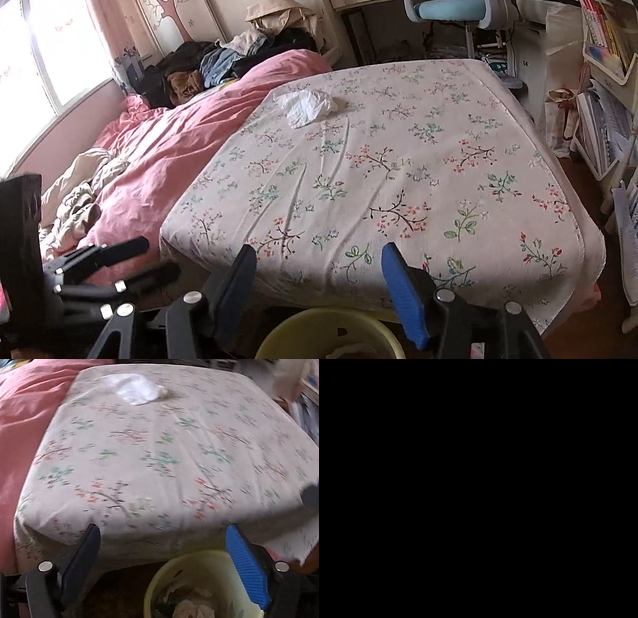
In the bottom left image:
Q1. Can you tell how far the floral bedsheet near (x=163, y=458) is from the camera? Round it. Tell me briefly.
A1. The floral bedsheet near (x=163, y=458) sits 25 cm from the camera.

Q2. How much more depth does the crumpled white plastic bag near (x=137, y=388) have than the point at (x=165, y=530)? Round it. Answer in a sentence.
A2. Relative to the camera, the crumpled white plastic bag near (x=137, y=388) is deeper than the point at (x=165, y=530) by 16 cm.

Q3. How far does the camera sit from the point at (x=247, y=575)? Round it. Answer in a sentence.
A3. The point at (x=247, y=575) lies at roughly 8 cm from the camera.

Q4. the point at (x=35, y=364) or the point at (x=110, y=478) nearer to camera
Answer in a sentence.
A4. Of the point at (x=35, y=364) and the point at (x=110, y=478), the one in front from the camera's view is the point at (x=110, y=478).

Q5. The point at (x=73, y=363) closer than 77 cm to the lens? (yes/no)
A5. Yes

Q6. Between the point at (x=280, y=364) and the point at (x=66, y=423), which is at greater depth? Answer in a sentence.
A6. Between the point at (x=280, y=364) and the point at (x=66, y=423), the greater distance from the camera belongs to the point at (x=280, y=364).

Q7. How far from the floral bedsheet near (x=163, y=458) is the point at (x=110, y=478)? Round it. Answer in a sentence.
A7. A string stretched from the point at (x=110, y=478) to the floral bedsheet near (x=163, y=458) would measure 7 cm.

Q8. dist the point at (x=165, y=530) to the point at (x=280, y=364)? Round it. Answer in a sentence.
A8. Taking depth into account, the point at (x=165, y=530) and the point at (x=280, y=364) are 101 cm apart.

